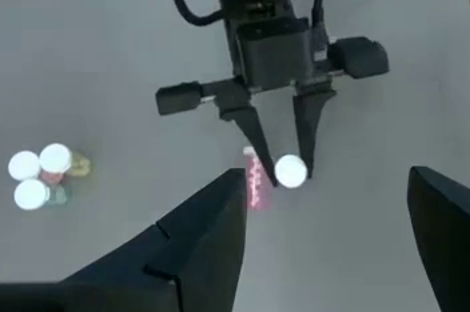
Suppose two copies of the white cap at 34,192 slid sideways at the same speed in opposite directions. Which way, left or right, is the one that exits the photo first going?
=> left
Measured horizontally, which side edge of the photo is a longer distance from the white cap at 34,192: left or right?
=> right
